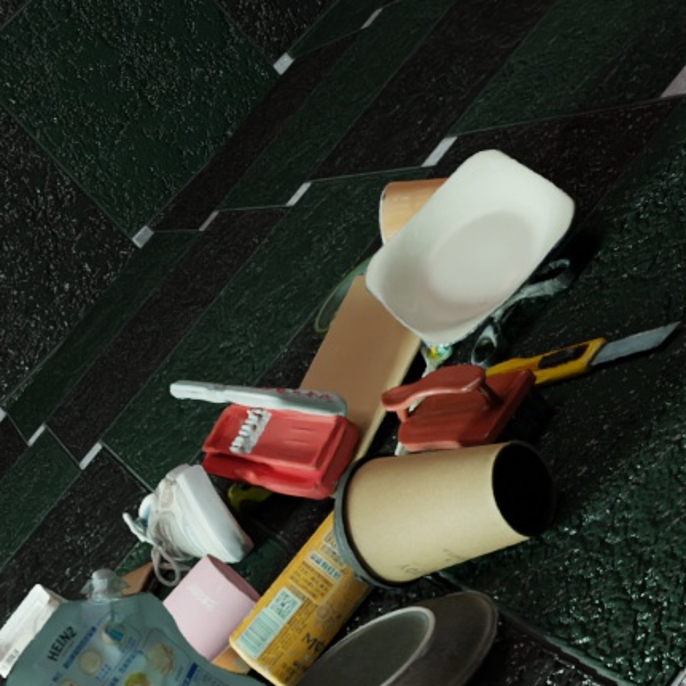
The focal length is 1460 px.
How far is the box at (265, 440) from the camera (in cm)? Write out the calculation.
Edges: (172, 396), (347, 407)
Actual size across the line of sight ≈ 15.3 cm
Size in pixels = √((347 - 172)² + (407 - 396)²) = 175 px
Depth = focal length · actual size / size in pixels = 1460 · 15.3 / 175 = 127.6 cm
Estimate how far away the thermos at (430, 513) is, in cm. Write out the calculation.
Edges: (336, 538), (548, 467)
Actual size across the line of sight ≈ 14.5 cm
Size in pixels = √((548 - 336)² + (538 - 467)²) = 224 px
Depth = focal length · actual size / size in pixels = 1460 · 14.5 / 224 = 94.5 cm
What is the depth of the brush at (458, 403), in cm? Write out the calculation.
Edges: (382, 404), (534, 383)
Actual size across the line of sight ≈ 11.1 cm
Size in pixels = √((534 - 382)² + (404 - 383)²) = 153 px
Depth = focal length · actual size / size in pixels = 1460 · 11.1 / 153 = 105.9 cm
